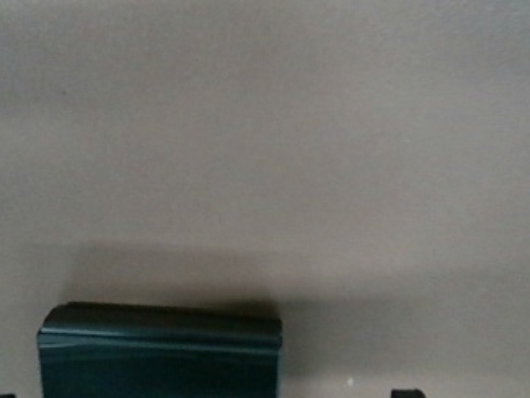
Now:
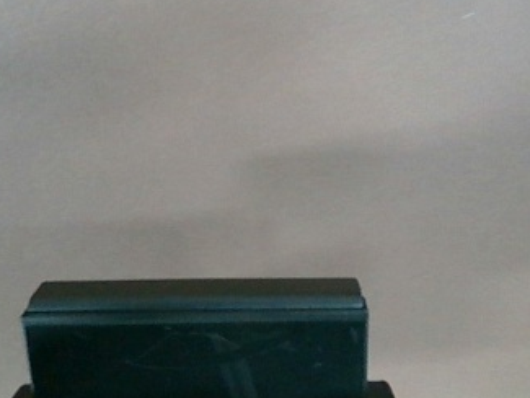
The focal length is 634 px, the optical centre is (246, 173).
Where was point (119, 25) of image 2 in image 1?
out of view
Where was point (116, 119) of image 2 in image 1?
[376, 80]
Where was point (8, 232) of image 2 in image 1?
[197, 190]
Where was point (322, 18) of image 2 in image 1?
out of view
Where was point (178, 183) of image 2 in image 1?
[423, 174]
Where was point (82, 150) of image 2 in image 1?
[321, 109]
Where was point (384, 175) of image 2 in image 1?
out of view
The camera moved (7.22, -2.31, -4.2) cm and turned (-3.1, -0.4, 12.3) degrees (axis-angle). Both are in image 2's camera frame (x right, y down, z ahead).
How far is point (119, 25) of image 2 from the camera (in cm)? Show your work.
In image 1: out of view, so can't triangulate
Depth by eye: about 20.0 cm
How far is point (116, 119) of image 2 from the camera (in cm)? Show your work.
In image 1: (376, 80)
Lens distortion: small
Corrected for the turn = (376, 80) rotated by (3.1, 0.4, -12.3) degrees = (355, 18)
Parallax in x = 355 - 116 = 239 px
Pixels from centre = 355 - 246 = 109 px
Depth = (focal length * move right - pixels from centre * move ahead) / parallax = (634 * 7.22 - 109 * (-4.2)) / 239 = (4577.48 - (-457.8)) / 239 = 5035.28 / 239 = 21.1 cm
